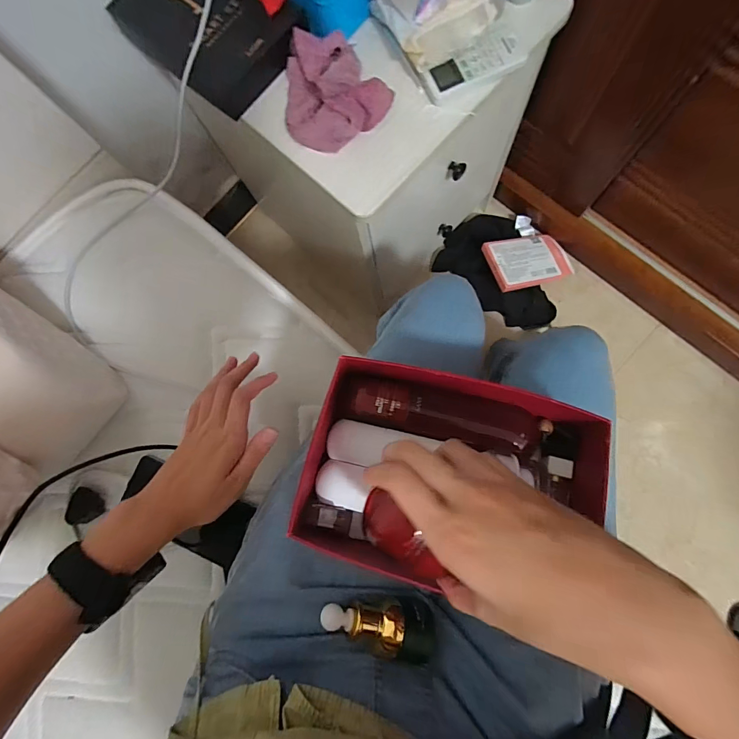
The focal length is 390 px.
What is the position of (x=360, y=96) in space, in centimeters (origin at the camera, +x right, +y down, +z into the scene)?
(-1.1, -33.1, 47.0)

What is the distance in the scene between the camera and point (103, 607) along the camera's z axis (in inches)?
11.32

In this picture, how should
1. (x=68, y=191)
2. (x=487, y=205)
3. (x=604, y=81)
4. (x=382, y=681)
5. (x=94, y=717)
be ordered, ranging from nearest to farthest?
(x=382, y=681), (x=94, y=717), (x=68, y=191), (x=604, y=81), (x=487, y=205)

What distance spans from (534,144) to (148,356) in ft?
2.604

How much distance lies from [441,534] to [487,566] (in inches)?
1.01

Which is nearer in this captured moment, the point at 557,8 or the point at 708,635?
the point at 708,635

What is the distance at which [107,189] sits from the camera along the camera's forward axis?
1.685 feet

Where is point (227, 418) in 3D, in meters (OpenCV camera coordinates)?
(-0.131, 0.045, 0.357)

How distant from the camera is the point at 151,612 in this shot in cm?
46.7

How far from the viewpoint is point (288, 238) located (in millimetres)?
1034

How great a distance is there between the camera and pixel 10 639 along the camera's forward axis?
0.256 meters

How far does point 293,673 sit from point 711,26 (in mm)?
839

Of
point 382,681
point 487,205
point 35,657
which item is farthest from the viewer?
point 487,205

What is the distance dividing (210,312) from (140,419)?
160mm

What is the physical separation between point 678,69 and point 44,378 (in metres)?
0.894

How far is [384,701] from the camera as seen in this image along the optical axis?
0.295 m

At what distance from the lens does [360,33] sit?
0.508 m

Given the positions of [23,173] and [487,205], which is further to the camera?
[487,205]

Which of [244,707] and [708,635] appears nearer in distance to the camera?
[708,635]

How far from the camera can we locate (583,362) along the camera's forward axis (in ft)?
1.242

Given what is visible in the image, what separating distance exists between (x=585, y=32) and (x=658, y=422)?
775 millimetres

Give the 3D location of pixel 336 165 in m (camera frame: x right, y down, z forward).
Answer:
(-0.043, -0.261, 0.496)

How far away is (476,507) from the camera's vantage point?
20.2cm
